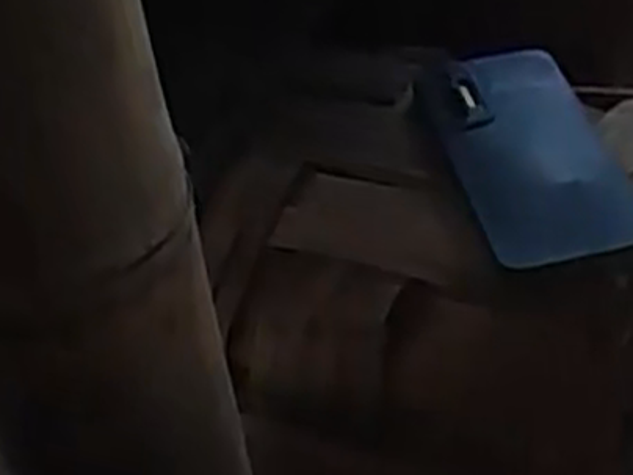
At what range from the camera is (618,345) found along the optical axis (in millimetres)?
542

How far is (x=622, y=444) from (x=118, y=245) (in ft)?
1.03

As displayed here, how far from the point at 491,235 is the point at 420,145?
8.4 centimetres

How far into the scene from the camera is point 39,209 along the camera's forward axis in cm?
32.1

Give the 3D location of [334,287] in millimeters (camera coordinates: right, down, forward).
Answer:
(8, 23, 561)

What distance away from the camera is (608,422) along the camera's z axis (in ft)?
1.82

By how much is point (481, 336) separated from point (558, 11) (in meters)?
0.55

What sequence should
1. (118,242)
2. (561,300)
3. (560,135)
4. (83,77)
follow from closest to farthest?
(83,77)
(118,242)
(561,300)
(560,135)

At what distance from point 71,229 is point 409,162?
0.975 ft

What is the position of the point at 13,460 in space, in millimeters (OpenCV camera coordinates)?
(-96, 71, 391)

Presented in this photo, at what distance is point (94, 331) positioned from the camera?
0.35 m

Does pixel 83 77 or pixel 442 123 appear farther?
pixel 442 123

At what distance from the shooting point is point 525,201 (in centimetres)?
55.7

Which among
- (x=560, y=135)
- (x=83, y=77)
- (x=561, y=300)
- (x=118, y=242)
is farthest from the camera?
(x=560, y=135)

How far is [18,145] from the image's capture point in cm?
30.9

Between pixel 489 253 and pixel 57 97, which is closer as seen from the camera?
pixel 57 97

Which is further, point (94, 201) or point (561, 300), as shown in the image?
point (561, 300)

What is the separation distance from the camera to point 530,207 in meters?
0.55

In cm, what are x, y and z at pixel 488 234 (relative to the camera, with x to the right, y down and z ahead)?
(7.8, -0.1, 54.5)

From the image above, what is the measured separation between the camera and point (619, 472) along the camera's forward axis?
56.6cm

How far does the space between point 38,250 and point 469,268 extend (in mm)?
262

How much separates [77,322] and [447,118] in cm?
31.8

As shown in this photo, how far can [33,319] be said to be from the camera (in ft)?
1.12
